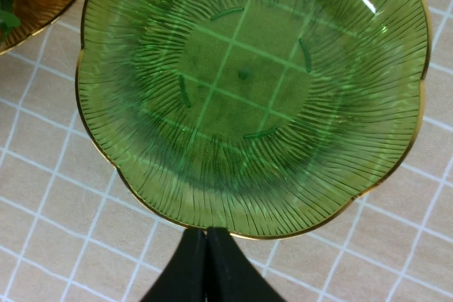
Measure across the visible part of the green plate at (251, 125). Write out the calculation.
Physical size ≈ 24.0 cm
Edge pixels: (81, 119), (422, 119)
Size in pixels = 422 - 81 = 341 px
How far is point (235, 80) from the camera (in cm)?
31.2
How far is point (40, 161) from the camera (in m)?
0.327
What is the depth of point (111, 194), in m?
0.322
